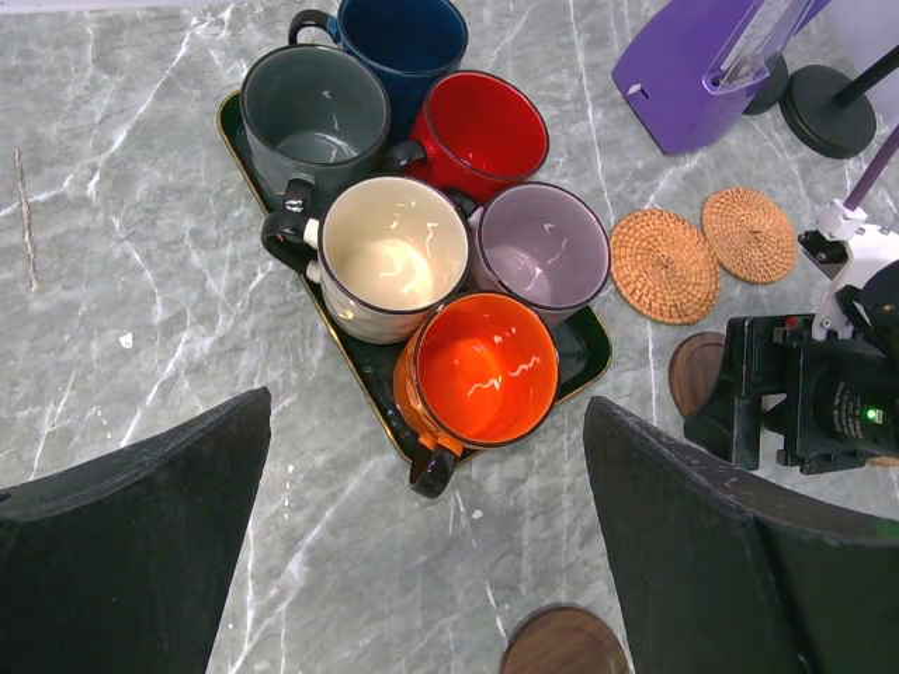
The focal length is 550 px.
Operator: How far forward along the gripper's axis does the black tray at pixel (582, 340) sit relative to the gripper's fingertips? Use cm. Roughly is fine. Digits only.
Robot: 19
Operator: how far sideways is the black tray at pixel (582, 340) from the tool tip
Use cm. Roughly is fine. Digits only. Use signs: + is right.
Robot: 11
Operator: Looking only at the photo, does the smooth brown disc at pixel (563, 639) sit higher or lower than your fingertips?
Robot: lower
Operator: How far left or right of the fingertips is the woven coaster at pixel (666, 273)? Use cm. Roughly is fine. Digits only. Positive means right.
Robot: 19
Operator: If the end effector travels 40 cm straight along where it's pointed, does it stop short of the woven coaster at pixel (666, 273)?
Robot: nope
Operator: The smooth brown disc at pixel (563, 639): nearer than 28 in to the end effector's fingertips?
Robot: yep
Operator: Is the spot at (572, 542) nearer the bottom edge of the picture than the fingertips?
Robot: yep
